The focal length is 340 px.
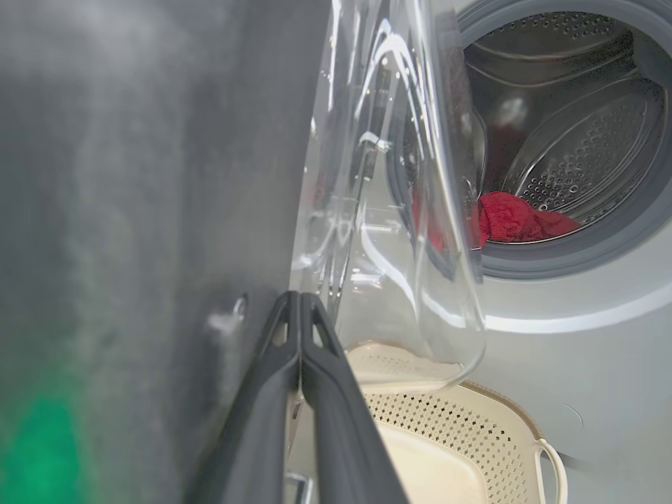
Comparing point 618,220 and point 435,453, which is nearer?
point 618,220

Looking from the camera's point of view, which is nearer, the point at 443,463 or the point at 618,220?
the point at 618,220

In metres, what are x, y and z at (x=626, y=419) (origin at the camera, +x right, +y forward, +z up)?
(0.426, 0.504, -0.246)

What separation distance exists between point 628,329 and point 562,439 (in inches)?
9.50

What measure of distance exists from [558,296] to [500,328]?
0.085 m

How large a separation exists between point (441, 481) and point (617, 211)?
452mm

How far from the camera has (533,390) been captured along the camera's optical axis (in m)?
0.535

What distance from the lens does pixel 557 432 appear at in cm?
56.0

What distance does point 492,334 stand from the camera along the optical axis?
509 millimetres

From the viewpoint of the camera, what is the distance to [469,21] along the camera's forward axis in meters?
0.379

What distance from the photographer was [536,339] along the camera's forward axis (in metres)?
0.492

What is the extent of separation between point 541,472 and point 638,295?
0.258 m

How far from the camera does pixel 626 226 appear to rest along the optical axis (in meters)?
0.425

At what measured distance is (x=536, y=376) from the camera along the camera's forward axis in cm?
52.1

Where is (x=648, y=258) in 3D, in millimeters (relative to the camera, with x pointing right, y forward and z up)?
(362, 412, -8)

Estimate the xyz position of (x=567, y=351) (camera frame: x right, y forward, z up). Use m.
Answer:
(0.320, 0.486, -0.138)

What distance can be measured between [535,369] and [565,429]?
0.453ft

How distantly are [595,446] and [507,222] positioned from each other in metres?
0.391

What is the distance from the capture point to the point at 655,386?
0.466m

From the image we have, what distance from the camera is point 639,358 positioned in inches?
18.00
